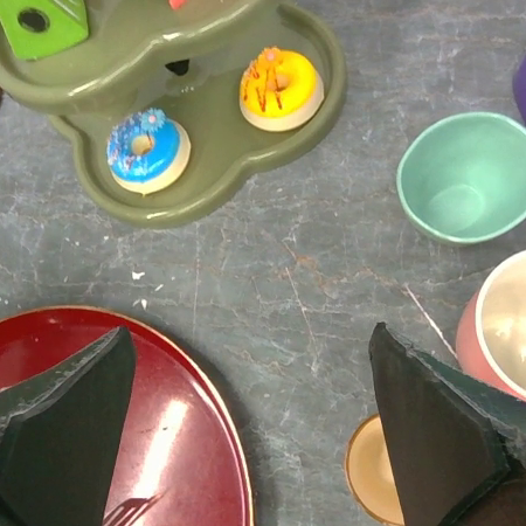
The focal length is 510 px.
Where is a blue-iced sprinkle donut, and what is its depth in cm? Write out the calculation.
Location: (144, 140)
Endpoints: (111, 171), (175, 123)
Apparent size = √((175 - 111)² + (171 - 123)²) = 80 px
True size ≈ 6.5 cm
Distance = focal length × true size / apparent size = 510 × 6.5 / 80 = 41.4 cm
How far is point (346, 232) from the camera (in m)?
0.390
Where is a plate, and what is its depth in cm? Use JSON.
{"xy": [178, 513], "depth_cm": 34.9}
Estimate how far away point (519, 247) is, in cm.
36.2
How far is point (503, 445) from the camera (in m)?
0.070
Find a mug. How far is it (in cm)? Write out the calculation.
Location: (475, 163)
Endpoints: (466, 243), (477, 113)
Apparent size = √((477 - 466)² + (243 - 113)²) = 130 px
True size ≈ 8.8 cm
Distance = focal length × true size / apparent size = 510 × 8.8 / 130 = 34.5 cm
